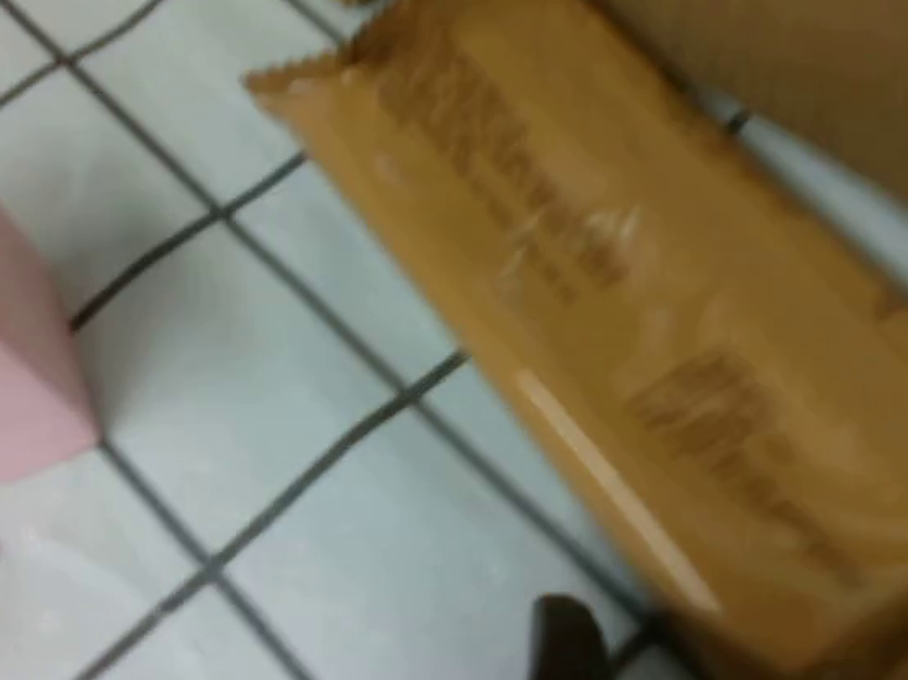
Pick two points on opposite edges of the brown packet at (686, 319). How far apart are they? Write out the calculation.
True size ≈ 5.3 cm
Edges: (538, 438), (811, 221)
Size in the image = sqrt((811 - 538)^2 + (438 - 221)^2) = 349 px
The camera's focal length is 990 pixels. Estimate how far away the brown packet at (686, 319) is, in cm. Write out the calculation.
Depth = focal length * true size / size in the image = 990 * 5.3 / 349 = 15.0 cm
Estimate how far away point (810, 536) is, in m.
0.130
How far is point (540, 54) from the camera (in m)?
0.163
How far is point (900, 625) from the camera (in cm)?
12.5
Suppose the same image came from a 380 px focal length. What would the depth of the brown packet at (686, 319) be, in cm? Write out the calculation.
Depth = focal length * true size / size in the image = 380 * 5.3 / 349 = 5.8 cm
